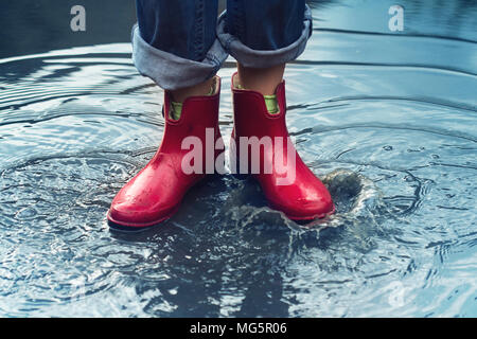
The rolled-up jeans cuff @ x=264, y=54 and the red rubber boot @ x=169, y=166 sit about 0.8 feet from each other.
